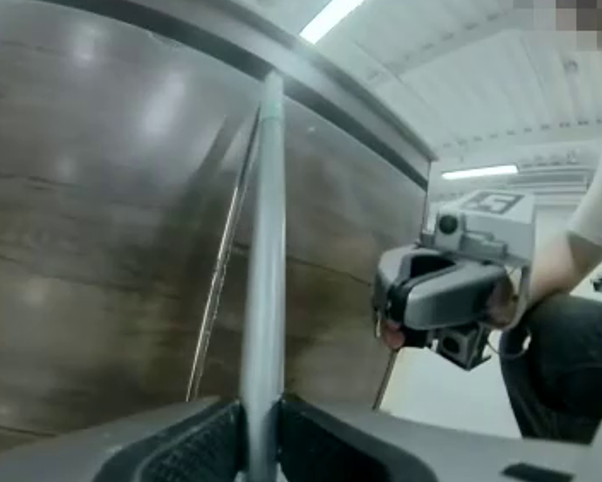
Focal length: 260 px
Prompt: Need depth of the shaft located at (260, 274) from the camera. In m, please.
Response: 0.122 metres.

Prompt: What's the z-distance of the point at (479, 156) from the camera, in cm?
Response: 321.1 centimetres.

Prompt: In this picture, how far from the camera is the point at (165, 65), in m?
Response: 0.228 metres.

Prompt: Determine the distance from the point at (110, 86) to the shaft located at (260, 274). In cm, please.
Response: 25.1 centimetres.

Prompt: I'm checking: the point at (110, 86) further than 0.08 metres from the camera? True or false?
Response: True.

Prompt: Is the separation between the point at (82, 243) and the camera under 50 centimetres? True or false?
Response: True.

